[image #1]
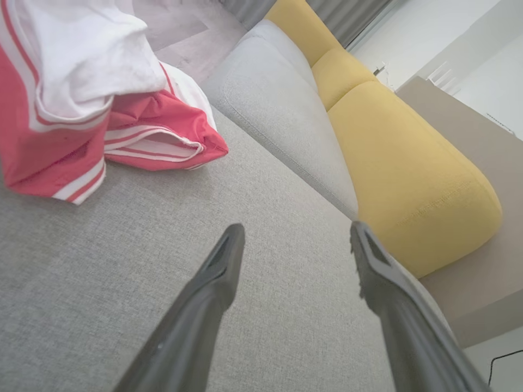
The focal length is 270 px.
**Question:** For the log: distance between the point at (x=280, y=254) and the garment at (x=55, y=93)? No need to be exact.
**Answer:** 24 cm

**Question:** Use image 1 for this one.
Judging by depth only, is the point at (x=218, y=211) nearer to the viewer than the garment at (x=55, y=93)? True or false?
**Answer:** false

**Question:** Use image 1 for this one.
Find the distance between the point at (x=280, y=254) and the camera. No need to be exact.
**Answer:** 31 cm

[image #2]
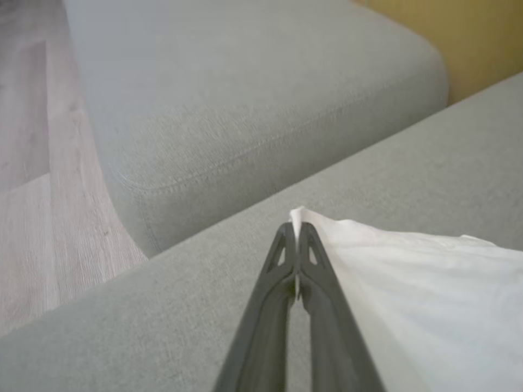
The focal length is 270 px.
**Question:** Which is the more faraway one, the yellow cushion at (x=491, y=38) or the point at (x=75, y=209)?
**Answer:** the point at (x=75, y=209)

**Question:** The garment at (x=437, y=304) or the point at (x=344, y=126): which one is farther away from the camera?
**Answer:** the point at (x=344, y=126)

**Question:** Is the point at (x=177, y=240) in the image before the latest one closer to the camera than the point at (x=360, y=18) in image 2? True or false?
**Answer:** true

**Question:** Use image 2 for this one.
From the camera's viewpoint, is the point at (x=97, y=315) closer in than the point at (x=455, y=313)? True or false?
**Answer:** false

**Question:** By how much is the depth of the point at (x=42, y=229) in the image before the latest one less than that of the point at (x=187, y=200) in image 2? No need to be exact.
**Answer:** 15 cm

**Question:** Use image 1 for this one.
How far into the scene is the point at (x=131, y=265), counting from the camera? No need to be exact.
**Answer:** 20 cm

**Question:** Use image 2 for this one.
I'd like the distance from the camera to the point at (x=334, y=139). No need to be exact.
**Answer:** 36 cm

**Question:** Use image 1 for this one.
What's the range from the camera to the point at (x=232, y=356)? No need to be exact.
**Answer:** 21 cm

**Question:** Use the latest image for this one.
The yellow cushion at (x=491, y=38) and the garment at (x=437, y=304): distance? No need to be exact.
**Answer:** 49 cm

